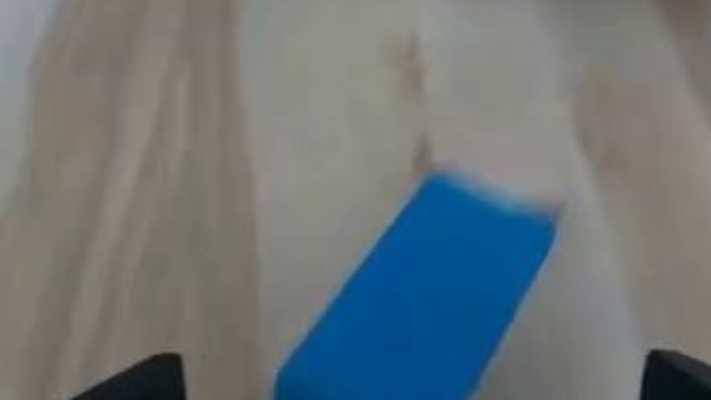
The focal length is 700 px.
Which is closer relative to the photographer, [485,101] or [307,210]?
[307,210]

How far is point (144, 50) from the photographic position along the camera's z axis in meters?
0.21

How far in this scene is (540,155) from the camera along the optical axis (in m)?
0.20

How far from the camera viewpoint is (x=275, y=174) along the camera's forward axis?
0.608 ft

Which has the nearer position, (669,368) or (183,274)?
(669,368)

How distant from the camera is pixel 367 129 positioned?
19.9cm

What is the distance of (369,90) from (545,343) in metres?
0.09

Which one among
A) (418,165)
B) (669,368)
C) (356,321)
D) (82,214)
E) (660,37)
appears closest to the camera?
(669,368)

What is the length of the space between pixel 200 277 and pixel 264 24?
0.10 metres

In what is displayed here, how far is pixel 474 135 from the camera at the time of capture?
0.658 ft

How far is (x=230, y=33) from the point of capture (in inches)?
8.76

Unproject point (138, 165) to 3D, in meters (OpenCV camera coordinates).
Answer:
(-0.057, -0.009, 0.183)

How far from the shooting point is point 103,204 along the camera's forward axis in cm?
17.4

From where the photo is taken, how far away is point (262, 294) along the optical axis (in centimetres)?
16.0

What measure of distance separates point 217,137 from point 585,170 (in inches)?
4.05

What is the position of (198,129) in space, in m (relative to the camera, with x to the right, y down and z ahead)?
(-0.043, -0.019, 0.194)

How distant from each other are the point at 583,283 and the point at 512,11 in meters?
0.11

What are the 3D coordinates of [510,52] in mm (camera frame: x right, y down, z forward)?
(50, -47, 228)

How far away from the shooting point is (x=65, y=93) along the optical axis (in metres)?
0.20

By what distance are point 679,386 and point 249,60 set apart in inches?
6.25

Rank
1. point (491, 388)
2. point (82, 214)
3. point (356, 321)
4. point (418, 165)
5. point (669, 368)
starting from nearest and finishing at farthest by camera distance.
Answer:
point (669, 368) < point (356, 321) < point (491, 388) < point (82, 214) < point (418, 165)

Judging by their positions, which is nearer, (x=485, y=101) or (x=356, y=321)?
(x=356, y=321)
